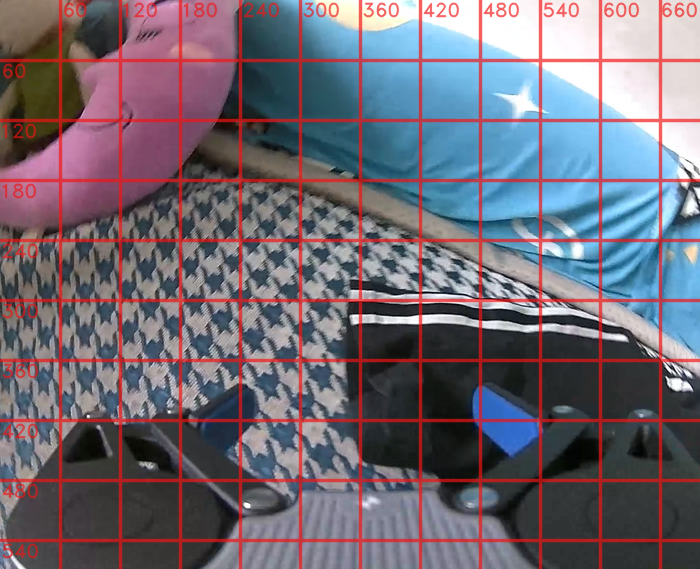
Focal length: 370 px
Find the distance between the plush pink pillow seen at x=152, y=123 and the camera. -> Approximately 22.8 centimetres
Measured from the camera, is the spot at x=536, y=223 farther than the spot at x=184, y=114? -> Yes
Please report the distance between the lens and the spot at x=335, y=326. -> Approximately 24.3 centimetres
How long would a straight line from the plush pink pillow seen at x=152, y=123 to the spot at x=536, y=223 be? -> Approximately 33.6 centimetres
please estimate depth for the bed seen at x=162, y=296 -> Approximately 23.1 centimetres
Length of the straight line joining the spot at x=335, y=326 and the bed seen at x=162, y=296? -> Approximately 12.2 centimetres
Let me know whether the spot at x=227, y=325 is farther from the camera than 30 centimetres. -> No
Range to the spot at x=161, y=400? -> Approximately 18.8 centimetres
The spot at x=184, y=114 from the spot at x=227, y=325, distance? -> Approximately 16.5 centimetres
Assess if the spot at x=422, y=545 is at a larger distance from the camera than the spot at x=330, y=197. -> No
